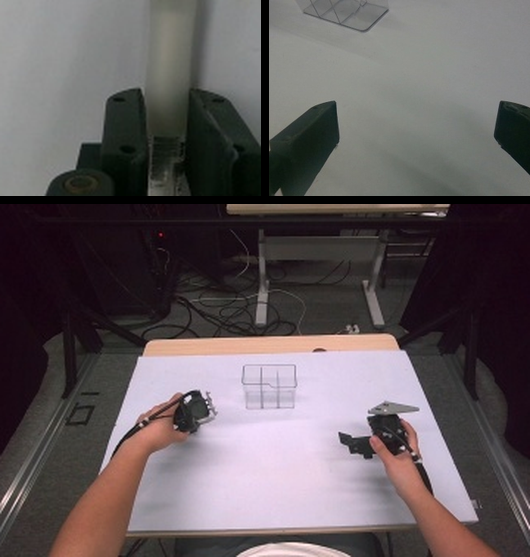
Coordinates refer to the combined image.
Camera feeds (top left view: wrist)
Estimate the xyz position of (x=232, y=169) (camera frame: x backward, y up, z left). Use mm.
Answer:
(-73, -13, -19)

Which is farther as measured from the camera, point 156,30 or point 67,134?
point 67,134

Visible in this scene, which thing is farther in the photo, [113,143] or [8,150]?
[8,150]

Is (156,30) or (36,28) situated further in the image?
(36,28)

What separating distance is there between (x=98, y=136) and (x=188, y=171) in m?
0.036

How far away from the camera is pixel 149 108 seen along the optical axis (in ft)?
0.307

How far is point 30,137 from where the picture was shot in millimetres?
130

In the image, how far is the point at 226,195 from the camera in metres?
0.075

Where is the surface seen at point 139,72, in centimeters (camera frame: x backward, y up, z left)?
(-11.1, 0.7, -0.3)

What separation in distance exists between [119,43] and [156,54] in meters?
0.026

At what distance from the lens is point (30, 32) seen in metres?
0.125

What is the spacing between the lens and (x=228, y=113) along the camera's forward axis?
3.45 inches

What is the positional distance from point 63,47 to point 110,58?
0.015 m

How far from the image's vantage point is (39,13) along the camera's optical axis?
0.122 meters

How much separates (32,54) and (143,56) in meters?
0.037

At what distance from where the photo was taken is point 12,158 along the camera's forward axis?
134mm

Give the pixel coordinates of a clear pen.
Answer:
[167,65]

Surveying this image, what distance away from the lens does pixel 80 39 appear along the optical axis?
118 millimetres
